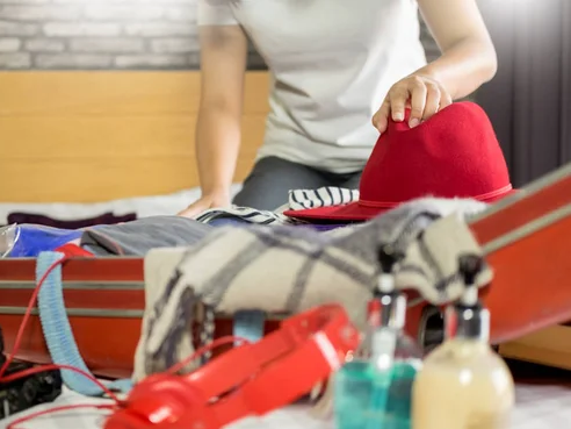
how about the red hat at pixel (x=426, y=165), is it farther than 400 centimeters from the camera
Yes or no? no
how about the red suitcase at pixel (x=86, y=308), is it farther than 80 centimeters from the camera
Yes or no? yes
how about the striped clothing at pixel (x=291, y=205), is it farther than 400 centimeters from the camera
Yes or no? no
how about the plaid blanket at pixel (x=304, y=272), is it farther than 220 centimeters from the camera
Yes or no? no
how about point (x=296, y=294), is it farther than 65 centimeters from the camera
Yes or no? yes
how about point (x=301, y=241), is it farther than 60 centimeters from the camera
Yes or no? yes
